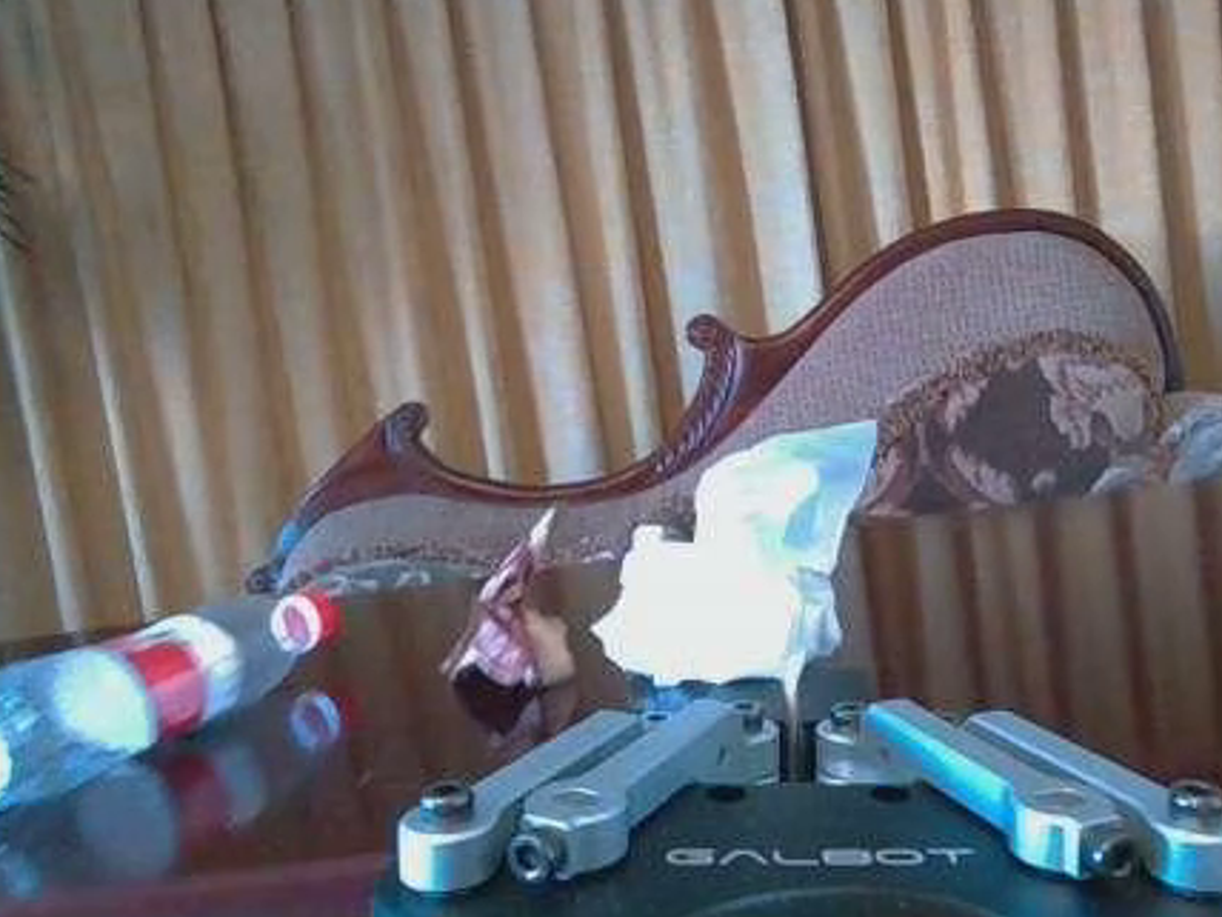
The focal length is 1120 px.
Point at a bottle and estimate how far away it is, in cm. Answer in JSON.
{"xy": [44, 724], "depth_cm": 48.1}
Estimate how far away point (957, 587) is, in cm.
62.4
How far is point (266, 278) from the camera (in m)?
2.538
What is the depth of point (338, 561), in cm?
182.6
